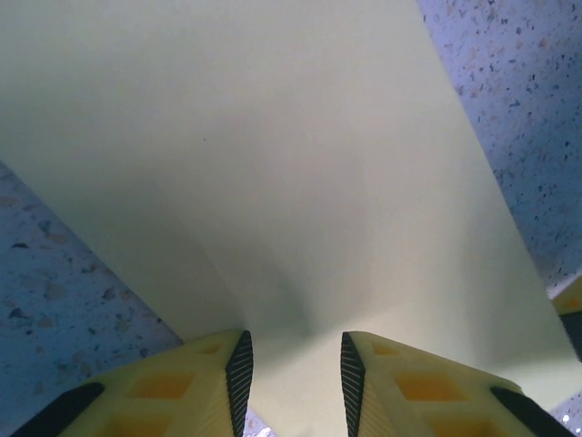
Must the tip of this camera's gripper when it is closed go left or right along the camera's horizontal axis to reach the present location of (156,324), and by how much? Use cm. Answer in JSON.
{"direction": "left", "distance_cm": 3.3}

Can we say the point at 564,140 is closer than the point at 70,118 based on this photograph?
No

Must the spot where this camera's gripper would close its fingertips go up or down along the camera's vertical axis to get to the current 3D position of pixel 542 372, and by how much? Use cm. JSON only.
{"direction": "down", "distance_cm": 3.7}

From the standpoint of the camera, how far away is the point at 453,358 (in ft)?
0.437

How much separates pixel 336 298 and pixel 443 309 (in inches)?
1.84

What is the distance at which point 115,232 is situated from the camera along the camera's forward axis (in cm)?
7.4

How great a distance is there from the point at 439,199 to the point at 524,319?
0.078 m

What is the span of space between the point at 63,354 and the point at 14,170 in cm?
3.9

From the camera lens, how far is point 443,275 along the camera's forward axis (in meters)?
0.121

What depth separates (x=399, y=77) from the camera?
0.097 meters

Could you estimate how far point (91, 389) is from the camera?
0.205ft

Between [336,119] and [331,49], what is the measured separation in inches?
0.66

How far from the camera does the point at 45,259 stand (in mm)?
70

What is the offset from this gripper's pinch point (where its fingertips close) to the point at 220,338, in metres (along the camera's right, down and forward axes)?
(-0.018, -0.006, -0.010)

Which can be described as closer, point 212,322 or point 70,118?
point 70,118

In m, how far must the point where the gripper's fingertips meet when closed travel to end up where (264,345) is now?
0.009

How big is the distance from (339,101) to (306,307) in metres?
0.056

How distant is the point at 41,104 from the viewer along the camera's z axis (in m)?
0.064

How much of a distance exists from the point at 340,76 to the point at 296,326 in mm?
68

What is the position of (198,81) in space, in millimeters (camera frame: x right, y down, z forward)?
(-20, -29, 75)

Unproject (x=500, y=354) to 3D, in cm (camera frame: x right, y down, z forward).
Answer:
(8.7, 5.7, 14.5)

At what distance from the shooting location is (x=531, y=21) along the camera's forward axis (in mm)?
115

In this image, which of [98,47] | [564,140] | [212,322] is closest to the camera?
[98,47]

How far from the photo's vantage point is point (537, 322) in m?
0.152

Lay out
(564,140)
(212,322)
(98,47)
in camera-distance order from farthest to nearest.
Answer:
1. (564,140)
2. (212,322)
3. (98,47)

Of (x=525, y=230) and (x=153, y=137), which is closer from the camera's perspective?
(x=153, y=137)

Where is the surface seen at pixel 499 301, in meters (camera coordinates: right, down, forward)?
(0.082, 0.033, 0.138)
